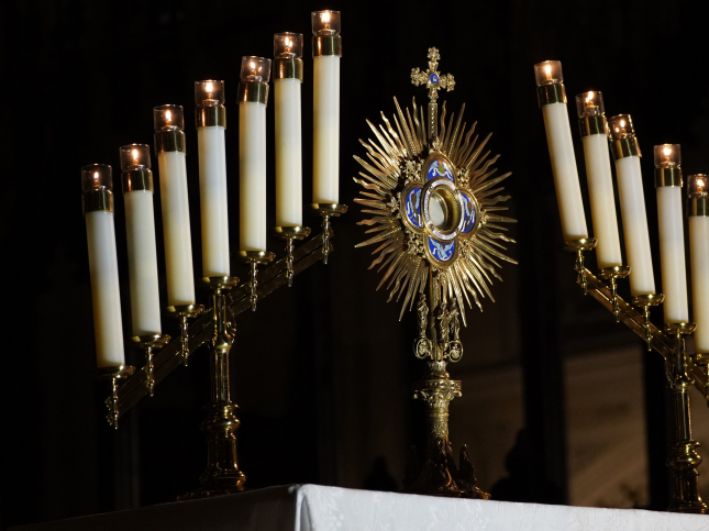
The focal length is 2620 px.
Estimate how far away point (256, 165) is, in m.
4.69
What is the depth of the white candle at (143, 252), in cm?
449.6
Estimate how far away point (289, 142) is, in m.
4.83
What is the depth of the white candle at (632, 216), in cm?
570.7
